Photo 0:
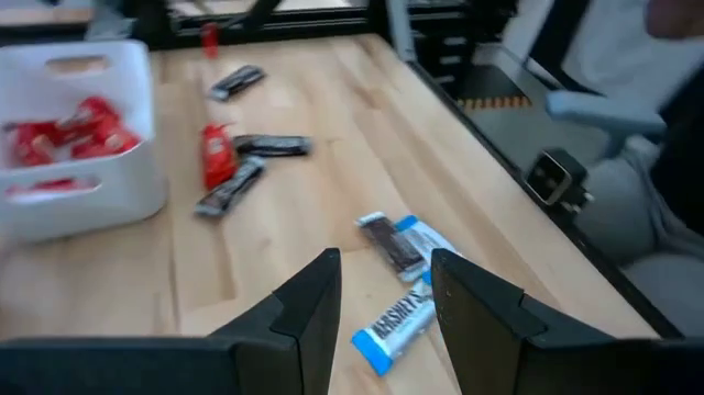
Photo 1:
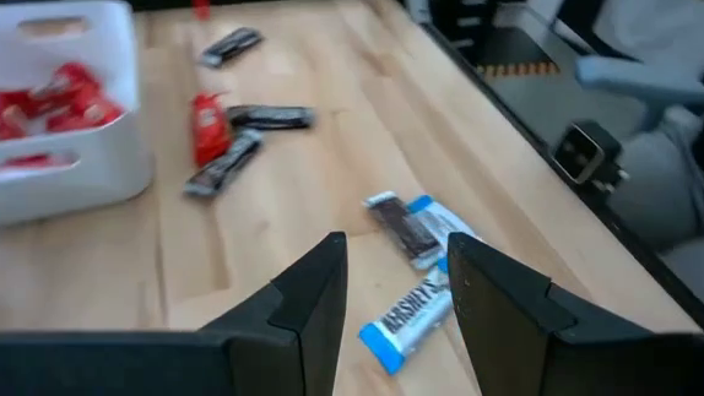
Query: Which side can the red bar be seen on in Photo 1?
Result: left
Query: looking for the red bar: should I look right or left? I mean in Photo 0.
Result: left
